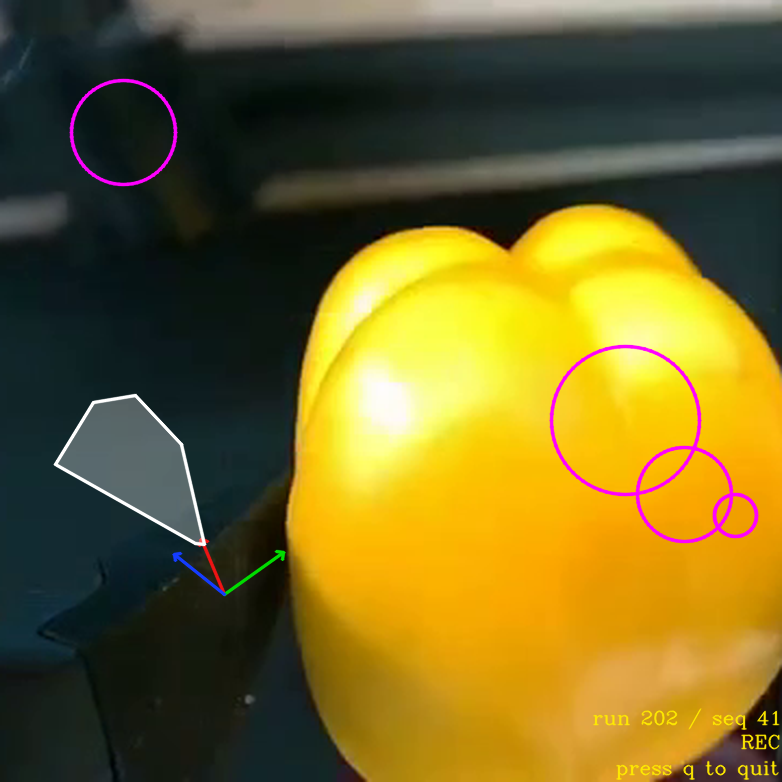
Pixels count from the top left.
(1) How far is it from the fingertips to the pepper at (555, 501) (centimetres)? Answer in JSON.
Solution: {"estimate_cm": 3}
